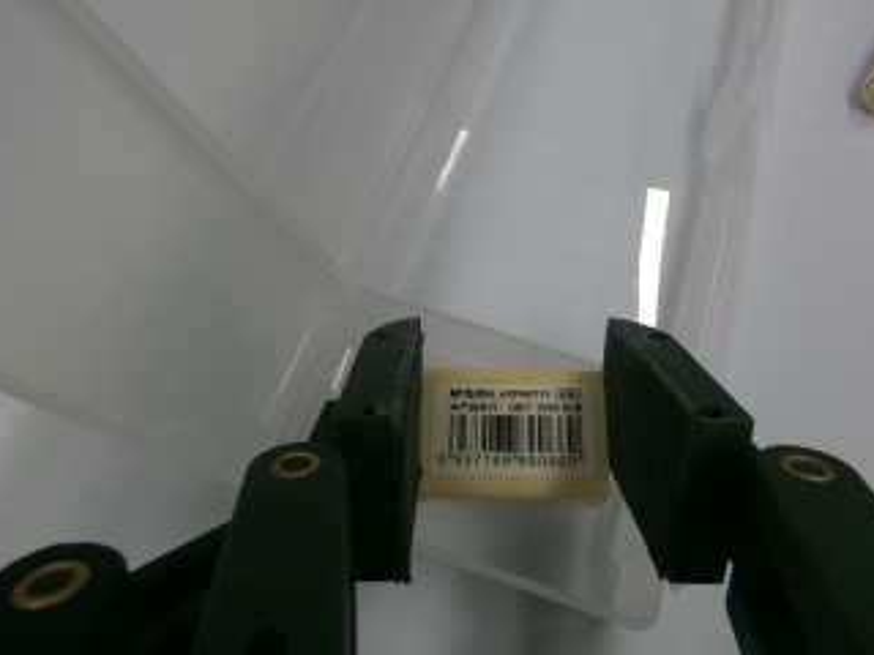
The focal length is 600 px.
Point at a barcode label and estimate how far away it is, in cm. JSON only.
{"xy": [512, 421], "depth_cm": 8.8}
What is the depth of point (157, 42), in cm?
16.9
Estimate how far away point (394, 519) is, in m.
0.076
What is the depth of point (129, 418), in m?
0.086
